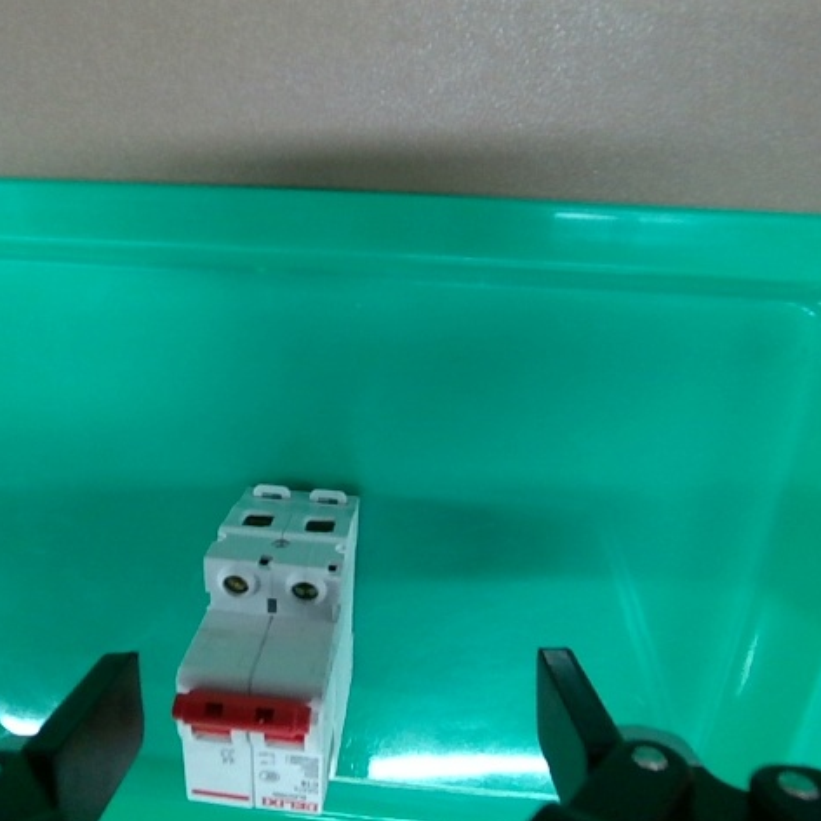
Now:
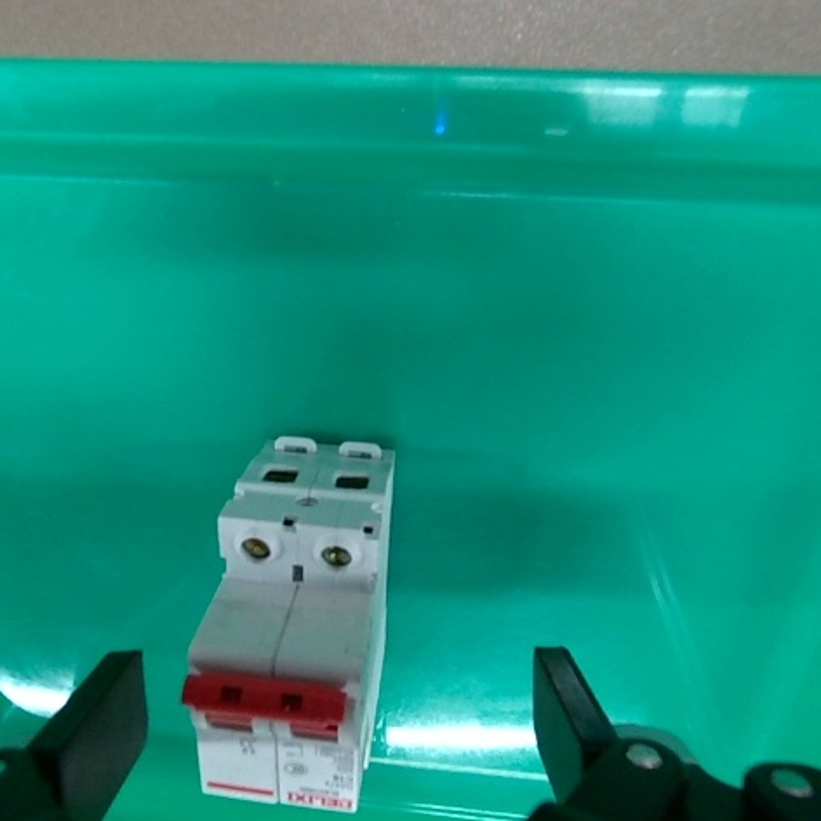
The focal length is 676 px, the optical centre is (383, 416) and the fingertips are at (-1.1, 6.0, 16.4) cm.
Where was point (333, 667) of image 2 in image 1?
[301, 685]
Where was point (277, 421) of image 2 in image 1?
[256, 470]
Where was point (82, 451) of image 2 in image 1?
[81, 494]
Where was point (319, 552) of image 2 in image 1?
[290, 587]
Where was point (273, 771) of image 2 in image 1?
[250, 778]
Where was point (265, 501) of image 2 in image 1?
[244, 543]
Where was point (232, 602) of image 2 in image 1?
[215, 631]
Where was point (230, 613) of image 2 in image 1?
[213, 640]
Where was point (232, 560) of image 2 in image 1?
[215, 595]
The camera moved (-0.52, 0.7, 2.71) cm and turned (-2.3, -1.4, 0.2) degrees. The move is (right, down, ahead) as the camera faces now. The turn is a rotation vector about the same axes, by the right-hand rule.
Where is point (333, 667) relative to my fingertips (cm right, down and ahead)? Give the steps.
Match in image 1: (301, 685)
Lens distortion: small
Without the rotation = (301, 685) rotated by (2.3, 1.4, -0.2) degrees = (320, 654)
Disparity in x = 320 - 333 = -13 px
Pixels from centre = 320 - 383 = -63 px
Depth = (focal length · move right - pixels from centre · move ahead) / disparity = (676 · (-0.52) - (-63) · 2.71) / (-13) = (-351.52 - (-170.73)) / (-13) = -180.79 / (-13) = 13.9 cm
Right of the camera = (x - centre x) · depth / focal length = (333 - 383) · 13.9 / 676 = -1.0 cm
Down from the camera = (y - centre y) · depth / focal length = (667 - 416) · 13.9 / 676 = 5.2 cm
From the fingertips = (right, down, depth) - fingertips = (-1.0, 5.2, 13.9) - (-1.1, 6.0, 16.4) = (0.1, -0.8, -2.5) cm
Between the fingers? maybe
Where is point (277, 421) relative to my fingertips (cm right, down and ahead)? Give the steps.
Match in image 1: (256, 470)
Lens distortion: small
Without the rotation = (256, 470) rotated by (2.3, 1.4, -0.2) degrees = (273, 443)
Disparity in y = 443 - 421 = 22 px
Pixels from centre = 443 - 416 = 27 px
Depth = (focal length · move down - pixels from centre · move ahead) / disparity = (676 · 0.7 - 27 · 2.71) / 22 = (473.2 - 73.17) / 22 = 400.03 / 22 = 18.2 cm
Right of the camera = (x - centre x) · depth / focal length = (277 - 383) · 18.2 / 676 = -2.9 cm
Down from the camera = (y - centre y) · depth / focal length = (421 - 416) · 18.2 / 676 = 0.1 cm
From the fingertips = (right, down, depth) - fingertips = (-2.9, 0.1, 18.2) - (-1.1, 6.0, 16.4) = (-1.8, -5.9, 1.8) cm
Between the fingers? no
